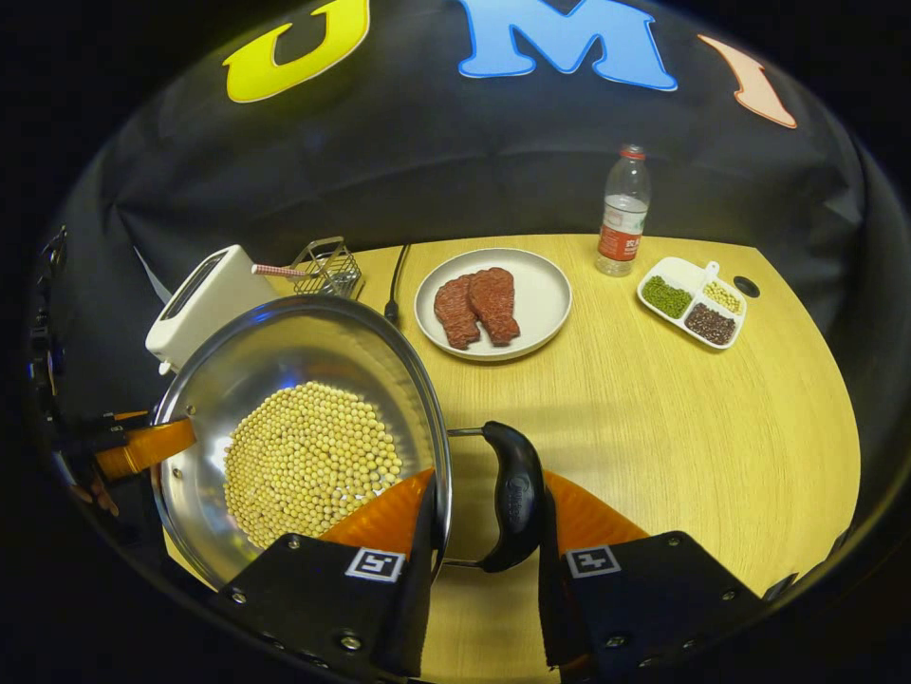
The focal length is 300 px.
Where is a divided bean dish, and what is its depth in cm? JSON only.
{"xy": [680, 274], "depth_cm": 38.2}
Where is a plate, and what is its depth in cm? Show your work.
Location: (541, 283)
Opposite edges: (415, 304), (570, 304)
Span in the image = 570 − 415 = 155 px
Physical span ≈ 20.7 cm
Depth = focal length × physical span ÷ span in the image = 300 × 20.7 ÷ 155 = 40.1 cm
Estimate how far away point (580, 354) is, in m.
0.345
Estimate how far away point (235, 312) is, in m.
0.326
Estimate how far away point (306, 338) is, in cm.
21.5
